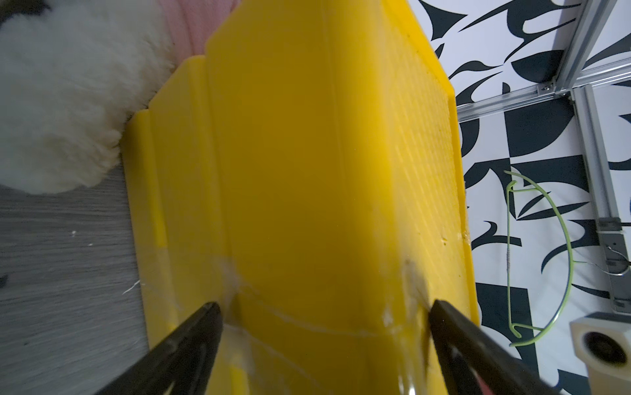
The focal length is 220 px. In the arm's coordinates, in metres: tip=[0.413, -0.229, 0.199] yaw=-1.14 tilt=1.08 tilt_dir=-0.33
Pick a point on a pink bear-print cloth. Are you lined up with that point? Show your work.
Pink bear-print cloth: at (194, 17)
Going straight down, the gripper lands at: (321, 314)
Offset right in the image ≈ -0.035 m
Offset up in the image ≈ 0.182 m
Image right, in the arm's axes = (cos(yaw), sin(yaw)) = (cos(-1.14), sin(-1.14)) = (0.418, -0.909)
Image up, in the arm's axes = (-sin(yaw), cos(yaw)) = (0.909, 0.418)
Move = offset right × image right + offset up × image up = -0.035 × (0.418, -0.909) + 0.182 × (0.909, 0.418) = (0.151, 0.108) m
Goal = tip + move = (0.413, -0.229) + (0.151, 0.108) = (0.564, -0.121) m
Distance to move = √(0.151² + 0.108²) = 0.186 m
Lined up (within 0.02 m)? 0.186 ≥ 0.02, so no
